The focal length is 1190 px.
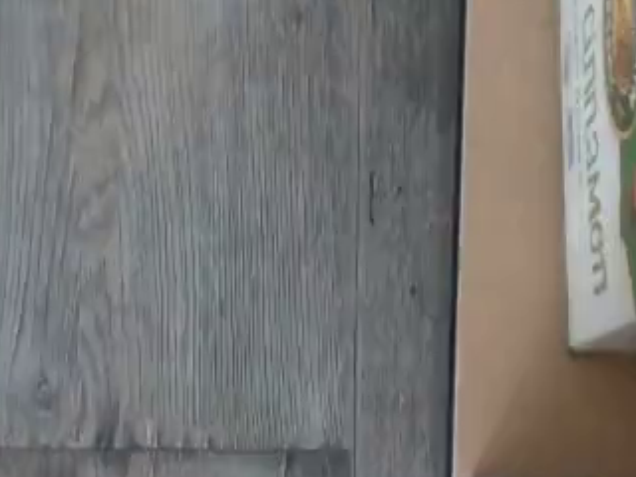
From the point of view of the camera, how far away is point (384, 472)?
1.275 ft

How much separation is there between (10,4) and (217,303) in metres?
0.121

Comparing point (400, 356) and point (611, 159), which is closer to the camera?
point (611, 159)

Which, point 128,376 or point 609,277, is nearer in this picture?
point 609,277

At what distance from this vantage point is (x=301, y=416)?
393mm

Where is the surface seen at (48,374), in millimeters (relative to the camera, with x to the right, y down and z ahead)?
(-87, 45, 400)

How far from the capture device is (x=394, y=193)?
0.406 m

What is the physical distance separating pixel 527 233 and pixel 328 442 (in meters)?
0.111

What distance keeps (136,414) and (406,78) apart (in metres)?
0.144

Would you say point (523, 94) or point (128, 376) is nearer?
point (523, 94)

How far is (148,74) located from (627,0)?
21.2cm

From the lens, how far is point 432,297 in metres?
0.399

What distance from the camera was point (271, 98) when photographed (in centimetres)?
41.5

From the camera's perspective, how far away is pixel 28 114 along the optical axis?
1.368 feet

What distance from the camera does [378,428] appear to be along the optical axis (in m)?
0.391

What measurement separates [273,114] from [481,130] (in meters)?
0.105

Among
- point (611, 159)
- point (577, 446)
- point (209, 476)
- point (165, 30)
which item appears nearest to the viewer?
point (611, 159)

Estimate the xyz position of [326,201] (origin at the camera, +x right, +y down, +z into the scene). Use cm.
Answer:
(0.3, -1.2, 40.7)

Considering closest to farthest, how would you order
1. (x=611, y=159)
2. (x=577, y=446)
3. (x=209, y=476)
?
(x=611, y=159) < (x=577, y=446) < (x=209, y=476)

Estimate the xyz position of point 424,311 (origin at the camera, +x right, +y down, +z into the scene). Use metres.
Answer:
(0.035, 0.024, 0.398)

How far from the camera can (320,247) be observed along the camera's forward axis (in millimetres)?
404

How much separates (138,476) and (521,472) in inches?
5.50

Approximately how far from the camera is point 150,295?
1.324ft
